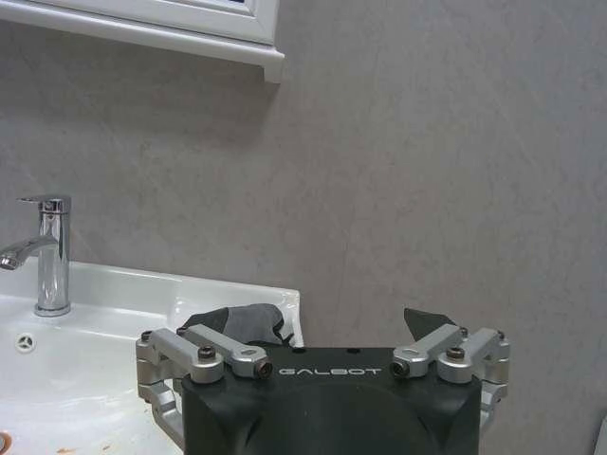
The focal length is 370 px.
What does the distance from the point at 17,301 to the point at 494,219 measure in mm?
856

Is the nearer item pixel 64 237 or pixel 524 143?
pixel 64 237

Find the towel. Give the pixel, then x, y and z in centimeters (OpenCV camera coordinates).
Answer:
(235, 323), at (-9.3, 13.9, 54.4)

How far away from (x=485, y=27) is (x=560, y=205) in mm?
363

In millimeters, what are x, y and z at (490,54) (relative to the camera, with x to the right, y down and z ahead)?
(348, -318, 661)

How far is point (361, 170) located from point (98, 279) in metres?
0.50

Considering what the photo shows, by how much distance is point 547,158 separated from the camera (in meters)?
0.69

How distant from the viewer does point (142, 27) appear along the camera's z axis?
20.06 inches

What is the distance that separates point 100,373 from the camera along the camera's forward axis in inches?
21.20

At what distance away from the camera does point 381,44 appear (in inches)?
25.40

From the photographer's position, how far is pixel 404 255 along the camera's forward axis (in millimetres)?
699

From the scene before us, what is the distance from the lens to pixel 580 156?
0.70 m

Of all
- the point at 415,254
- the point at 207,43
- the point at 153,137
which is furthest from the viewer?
the point at 415,254

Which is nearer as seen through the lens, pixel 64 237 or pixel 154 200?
pixel 64 237

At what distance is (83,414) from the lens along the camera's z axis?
0.51 meters

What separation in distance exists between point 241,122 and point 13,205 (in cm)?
41.7

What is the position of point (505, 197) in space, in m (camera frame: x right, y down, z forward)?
(0.393, -0.062, 0.696)

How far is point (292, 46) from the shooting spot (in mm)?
634
